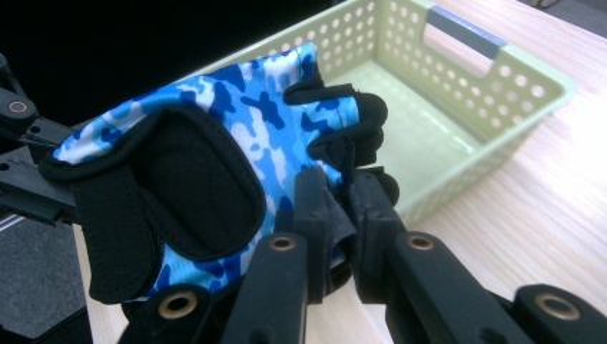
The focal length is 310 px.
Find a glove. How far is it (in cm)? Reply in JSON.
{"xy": [179, 166], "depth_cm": 9.1}
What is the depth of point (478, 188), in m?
0.272
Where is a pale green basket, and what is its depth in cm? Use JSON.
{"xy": [468, 91], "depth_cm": 29.7}
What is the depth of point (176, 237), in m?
0.098
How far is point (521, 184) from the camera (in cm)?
26.9
